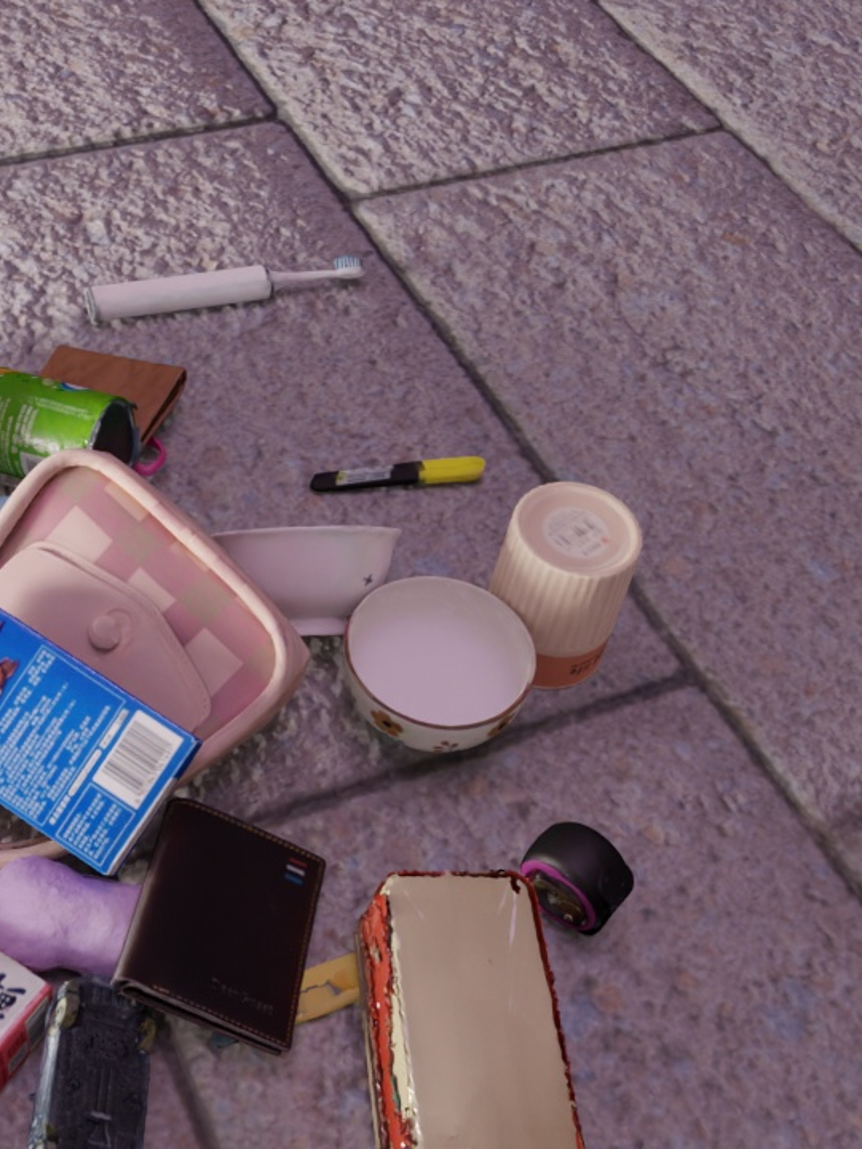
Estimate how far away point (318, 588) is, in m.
0.870
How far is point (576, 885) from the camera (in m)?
0.777
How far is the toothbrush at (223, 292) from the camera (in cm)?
112.4
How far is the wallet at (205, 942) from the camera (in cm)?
76.2
